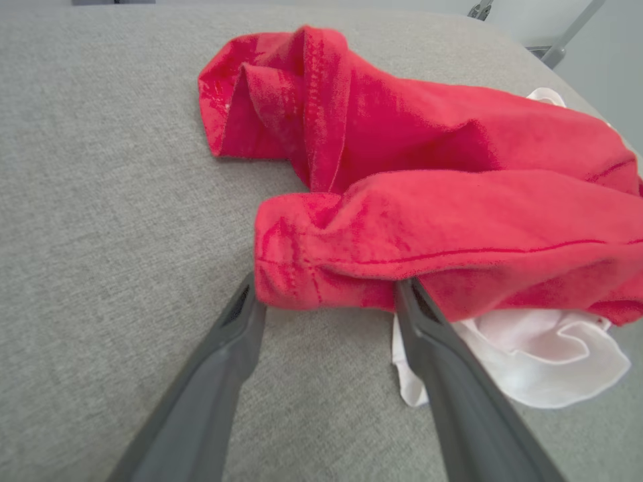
Q1. How much distance separates the camera from the red cuff located at column 311, row 268? Report lengths in metres. Digits only.
A1. 0.091

Q2. what depth is the spot at column 163, row 102 at
Report lengths in metres. Digits only.
A2. 0.181

Q3. What's the z-distance of the spot at column 631, row 61 from the camera? Report lengths in metres. Digits only.
A3. 0.687

Q4. How much distance separates the camera from the spot at column 443, row 173? Report lengths in metres. Digits only.
A4. 0.116

Q5. Say the depth of the spot at column 337, row 39. Report lengths in metres. Digits only.
A5. 0.119

Q6. From the camera, how far is the spot at column 14, row 306? Report lengths in metres. Digits only.
A6. 0.108

Q7. How far into the scene is the spot at column 325, row 351, counting from the camera? Report lengths in metres. Digits only.
A7. 0.134

Q8. In three-dimensional space, how far apart are the spot at column 443, row 173 and the red cuff located at column 311, row 268? Report lengths in metres. Digits only.
A8. 0.062

